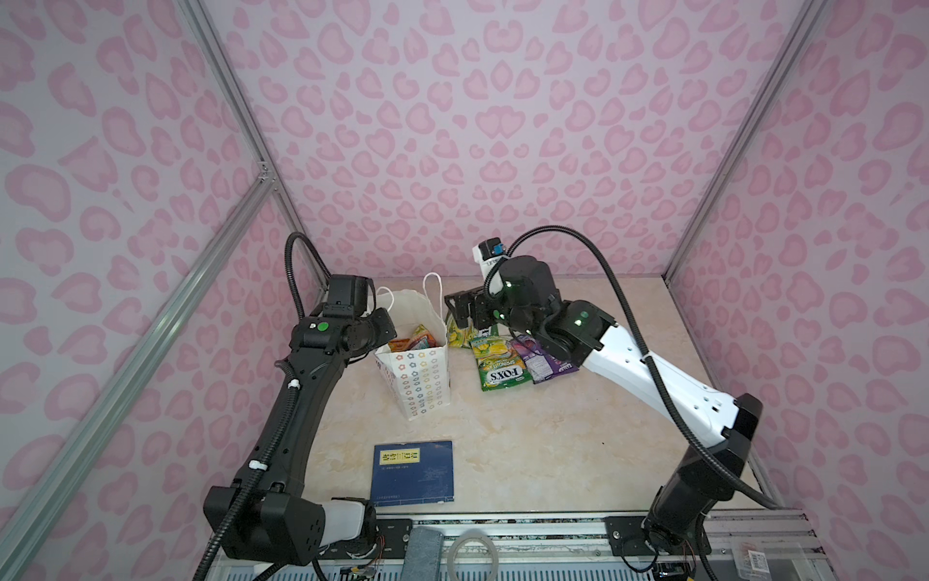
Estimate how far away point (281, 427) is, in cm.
42.9
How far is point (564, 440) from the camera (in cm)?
88.0
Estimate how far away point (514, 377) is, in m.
0.974
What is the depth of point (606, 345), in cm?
47.5
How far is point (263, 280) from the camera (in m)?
0.946
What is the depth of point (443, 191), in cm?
102.2
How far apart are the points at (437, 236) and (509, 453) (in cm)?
66.6
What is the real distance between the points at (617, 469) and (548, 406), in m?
0.210
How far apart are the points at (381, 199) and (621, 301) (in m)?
0.770
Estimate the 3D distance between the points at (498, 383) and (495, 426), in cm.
11.3
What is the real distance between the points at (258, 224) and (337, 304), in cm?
53.7
